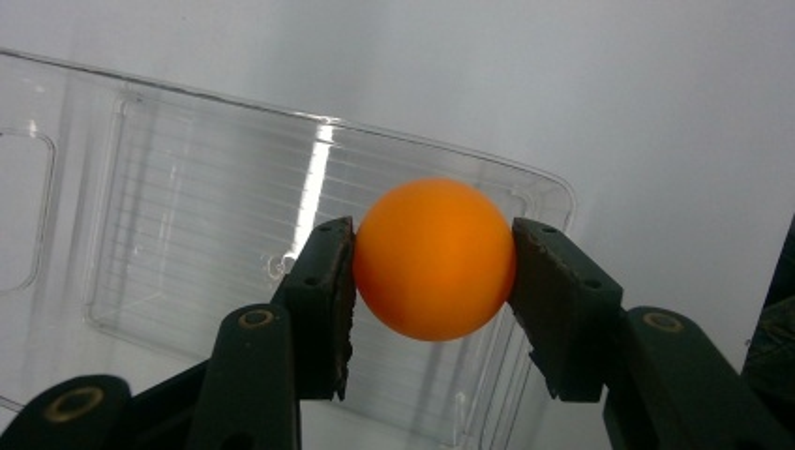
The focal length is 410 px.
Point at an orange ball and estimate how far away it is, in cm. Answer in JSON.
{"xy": [434, 257], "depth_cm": 7.8}
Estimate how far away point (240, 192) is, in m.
0.242
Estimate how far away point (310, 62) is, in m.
0.229
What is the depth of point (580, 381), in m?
0.070
